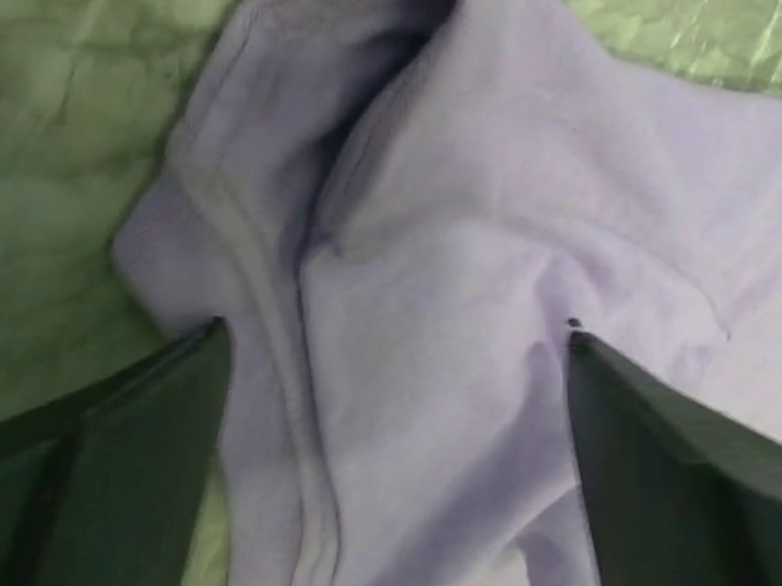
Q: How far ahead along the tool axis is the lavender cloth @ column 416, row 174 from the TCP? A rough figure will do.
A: 0.02 m
